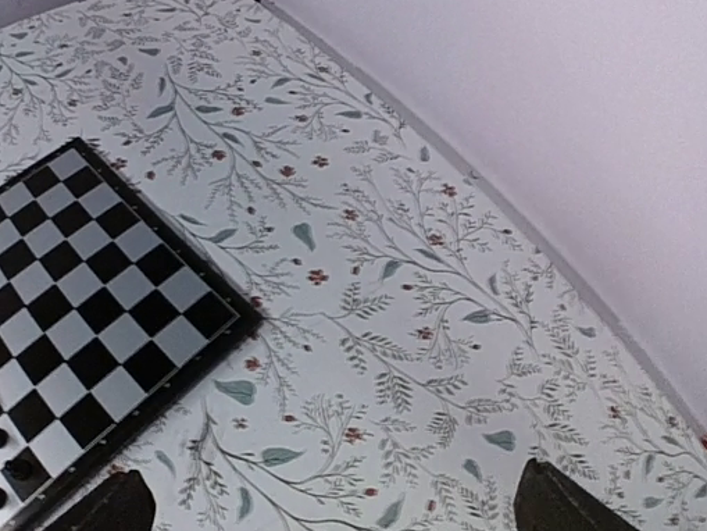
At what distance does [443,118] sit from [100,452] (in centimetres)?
50.6

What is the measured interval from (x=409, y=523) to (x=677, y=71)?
435 mm

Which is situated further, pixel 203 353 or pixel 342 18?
pixel 342 18

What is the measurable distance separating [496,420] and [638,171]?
0.893ft

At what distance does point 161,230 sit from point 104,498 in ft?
1.113

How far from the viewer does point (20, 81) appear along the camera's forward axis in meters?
0.466

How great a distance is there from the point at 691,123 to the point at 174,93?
0.546m

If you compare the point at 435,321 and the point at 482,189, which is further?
the point at 482,189

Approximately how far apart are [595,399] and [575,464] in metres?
0.073

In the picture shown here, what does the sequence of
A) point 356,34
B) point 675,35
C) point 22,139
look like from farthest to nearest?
point 356,34, point 22,139, point 675,35

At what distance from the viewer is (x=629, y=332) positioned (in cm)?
48.5

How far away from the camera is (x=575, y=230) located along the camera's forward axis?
0.490m

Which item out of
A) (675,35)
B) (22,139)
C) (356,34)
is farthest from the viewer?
(356,34)

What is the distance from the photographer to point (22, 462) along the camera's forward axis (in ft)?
0.840

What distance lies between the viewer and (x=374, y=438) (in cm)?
35.4

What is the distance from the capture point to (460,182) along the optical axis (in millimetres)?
529

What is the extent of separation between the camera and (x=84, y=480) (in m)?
0.271

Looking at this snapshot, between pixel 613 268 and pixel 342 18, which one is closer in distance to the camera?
pixel 613 268

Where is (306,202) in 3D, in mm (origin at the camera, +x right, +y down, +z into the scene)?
(-46, -62, 462)

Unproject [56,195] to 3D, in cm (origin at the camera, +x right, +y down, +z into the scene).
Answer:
(-27.7, -6.5, 37.9)

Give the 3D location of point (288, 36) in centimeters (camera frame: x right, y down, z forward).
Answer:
(-9.0, -32.5, 61.6)

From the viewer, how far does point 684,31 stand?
301 mm

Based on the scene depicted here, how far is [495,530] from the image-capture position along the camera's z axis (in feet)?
1.090
